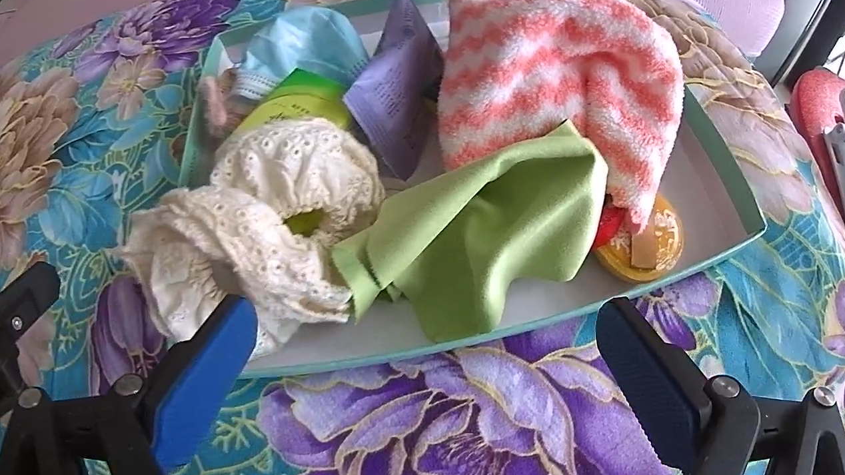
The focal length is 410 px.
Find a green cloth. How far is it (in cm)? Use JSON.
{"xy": [554, 187], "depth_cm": 14.7}
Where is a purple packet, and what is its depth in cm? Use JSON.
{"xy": [384, 100], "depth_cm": 18.8}
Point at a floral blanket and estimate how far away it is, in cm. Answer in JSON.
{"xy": [506, 455], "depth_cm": 14.2}
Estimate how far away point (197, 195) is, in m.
0.126
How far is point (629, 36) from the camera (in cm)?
15.4
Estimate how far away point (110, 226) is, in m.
0.209
